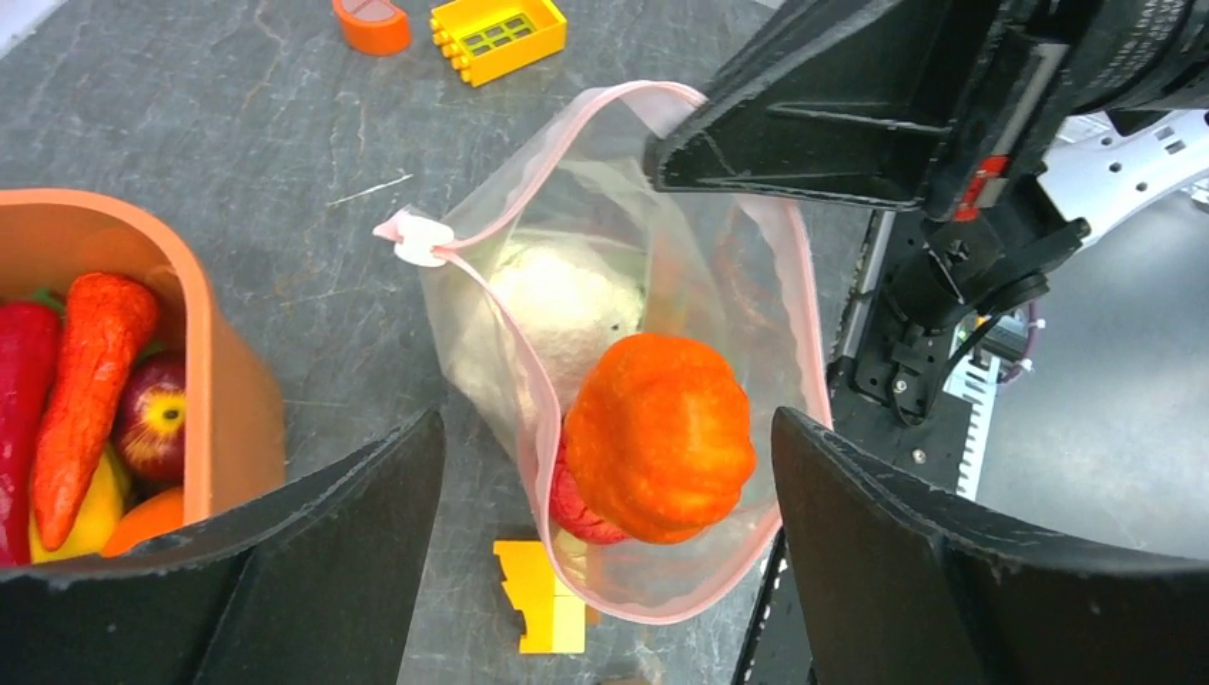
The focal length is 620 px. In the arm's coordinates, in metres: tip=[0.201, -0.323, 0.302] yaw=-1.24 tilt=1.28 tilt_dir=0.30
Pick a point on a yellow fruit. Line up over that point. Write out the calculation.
Yellow fruit: at (103, 507)
Going straight down, the gripper lands at: (564, 536)
Offset right in the picture ≈ -0.232 m
Offset up in the picture ≈ 0.004 m
Picture right, in the arm's axes = (cos(yaw), sin(yaw)) = (cos(-1.24), sin(-1.24)) = (0.325, -0.946)
Picture up, in the arm's axes = (-sin(yaw), cos(yaw)) = (0.946, 0.325)
Move = offset right · picture right + offset up · picture up = -0.232 · (0.325, -0.946) + 0.004 · (0.946, 0.325) = (-0.072, 0.221) m
Target = tip + move = (0.201, -0.323) + (-0.072, 0.221) = (0.129, -0.102) m
Length of the move = √((-0.072)² + 0.221²) = 0.232 m
Already lined up (within 0.02 m)? 0.232 ≥ 0.02, so no
